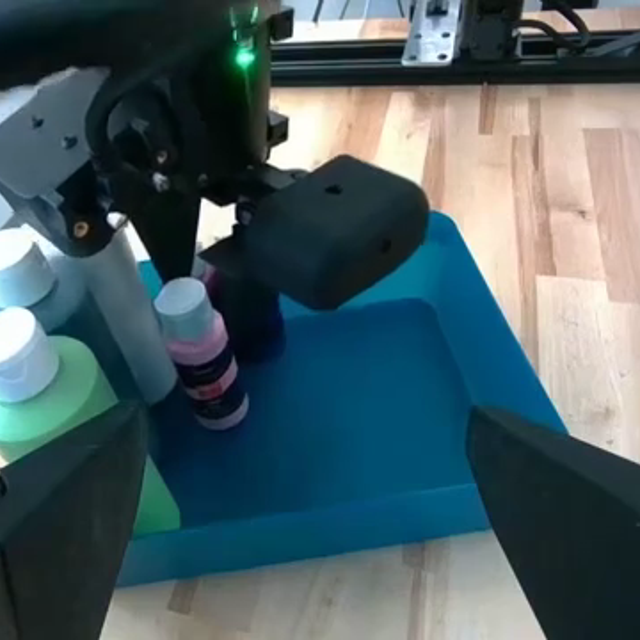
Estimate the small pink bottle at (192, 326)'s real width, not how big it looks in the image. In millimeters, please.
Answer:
29
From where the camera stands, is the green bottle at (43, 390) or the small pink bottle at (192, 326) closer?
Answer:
green bottle
